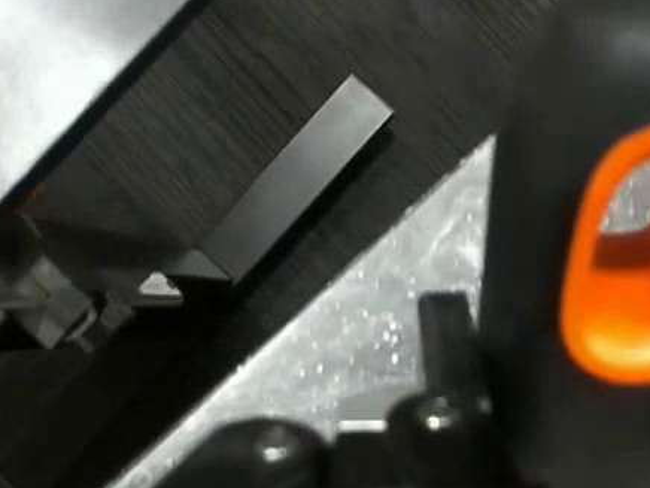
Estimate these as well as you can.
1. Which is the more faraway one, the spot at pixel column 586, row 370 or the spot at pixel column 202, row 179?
The spot at pixel column 202, row 179 lies farther out.
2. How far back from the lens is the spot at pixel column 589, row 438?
0.5 ft from the camera.
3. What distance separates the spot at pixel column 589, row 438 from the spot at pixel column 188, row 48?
Around 4.4 ft.
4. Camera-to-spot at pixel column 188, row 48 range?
About 4.7 ft from the camera.
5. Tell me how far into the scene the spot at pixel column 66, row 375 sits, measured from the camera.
About 4.7 ft.
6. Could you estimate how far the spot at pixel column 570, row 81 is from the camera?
The spot at pixel column 570, row 81 sits about 0.4 ft away.
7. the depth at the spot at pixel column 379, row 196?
Around 4.6 ft.
